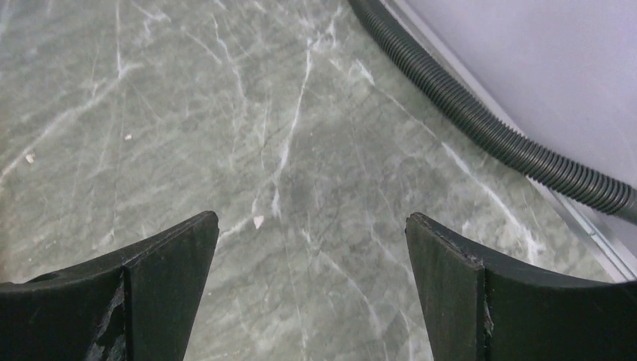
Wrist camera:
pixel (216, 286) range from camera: 216 millimeters
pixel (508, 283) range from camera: 68 millimeters
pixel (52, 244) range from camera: 228 millimeters
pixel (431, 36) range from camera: 331 millimeters
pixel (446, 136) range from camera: 265 millimeters
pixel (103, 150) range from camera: 260 millimeters
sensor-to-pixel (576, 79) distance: 235 millimeters
